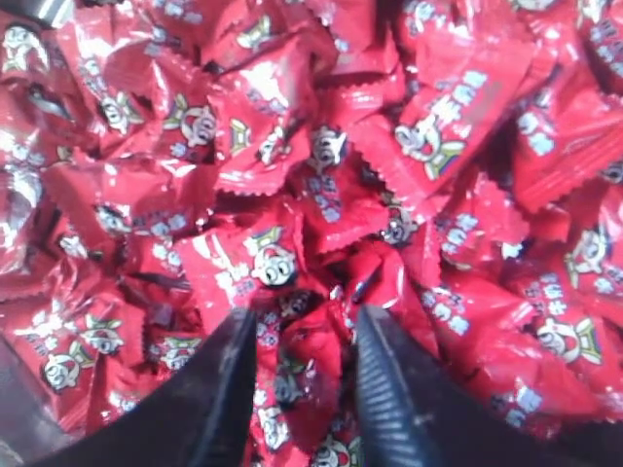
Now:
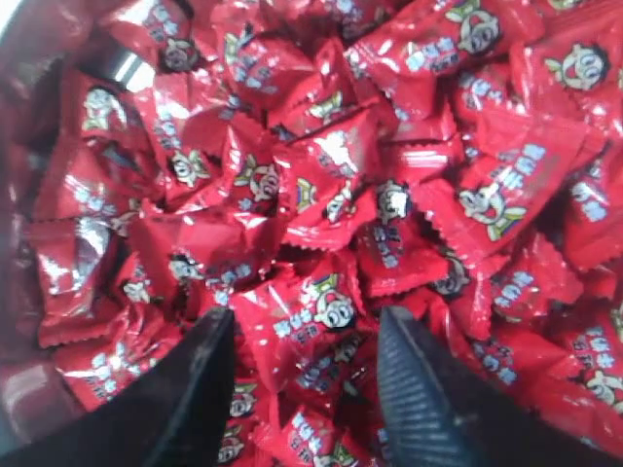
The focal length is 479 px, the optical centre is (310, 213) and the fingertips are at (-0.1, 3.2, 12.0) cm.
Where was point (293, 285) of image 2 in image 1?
[234, 238]
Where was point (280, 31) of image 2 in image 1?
out of view
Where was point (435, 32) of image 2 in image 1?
out of view
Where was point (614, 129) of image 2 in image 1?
[566, 52]
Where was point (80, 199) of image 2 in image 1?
[5, 148]
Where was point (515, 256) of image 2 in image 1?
[458, 197]
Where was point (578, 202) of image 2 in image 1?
[525, 135]
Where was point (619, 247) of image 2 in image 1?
[569, 183]
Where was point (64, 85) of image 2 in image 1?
out of view
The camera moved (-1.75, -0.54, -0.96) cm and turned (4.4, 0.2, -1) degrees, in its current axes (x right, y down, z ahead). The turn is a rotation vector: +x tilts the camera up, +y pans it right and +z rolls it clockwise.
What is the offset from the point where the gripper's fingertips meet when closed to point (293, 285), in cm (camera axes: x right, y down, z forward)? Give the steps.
Match in image 1: (234, 238)
Lens distortion: small
Without the rotation = (234, 238) rotated by (-4.4, -0.2, 1) degrees = (231, 274)
Disparity in x = 231 - 293 = -62 px
Pixels from centre = 231 - 310 = -79 px
Depth = (focal length * move right - pixels from centre * move ahead) / disparity = (479 * (-1.75) - (-79) * (-0.96)) / (-62) = (-838.25 - 75.84) / (-62) = -914.09 / (-62) = 14.7 cm
Right of the camera = (x - centre x) * depth / focal length = (293 - 310) * 14.7 / 479 = -0.5 cm
Down from the camera = (y - centre y) * depth / focal length = (285 - 213) * 14.7 / 479 = 2.2 cm
Offset = (right, down, depth) - fingertips = (-0.5, 2.2, 14.7) - (-0.1, 3.2, 12.0) = (-0.4, -1.0, 2.7) cm
Is that point where the fingertips would close? no
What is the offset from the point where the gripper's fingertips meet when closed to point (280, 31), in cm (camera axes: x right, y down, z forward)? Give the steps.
Match in image 1: out of view, so can't triangulate
Depth ~ 13.2 cm
Right of the camera = (x - centre x) * depth / focal length = (280 - 310) * 13.2 / 479 = -0.8 cm
Down from the camera = (y - centre y) * depth / focal length = (31 - 213) * 13.2 / 479 = -5.0 cm
Offset = (right, down, depth) - fingertips = (-0.8, -5.0, 13.2) - (-0.1, 3.2, 12.0) = (-0.7, -8.2, 1.2) cm
Is that point where the fingertips would close? no
